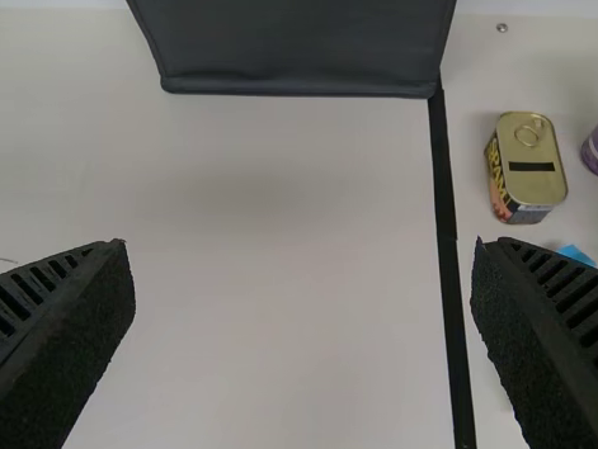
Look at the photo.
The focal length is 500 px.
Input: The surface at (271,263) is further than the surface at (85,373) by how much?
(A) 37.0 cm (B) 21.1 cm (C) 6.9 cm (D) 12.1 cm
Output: A
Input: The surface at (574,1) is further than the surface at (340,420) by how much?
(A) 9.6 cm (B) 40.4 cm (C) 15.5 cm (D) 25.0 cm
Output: C
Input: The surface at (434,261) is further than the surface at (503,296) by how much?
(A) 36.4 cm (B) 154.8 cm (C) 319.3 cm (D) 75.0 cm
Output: A
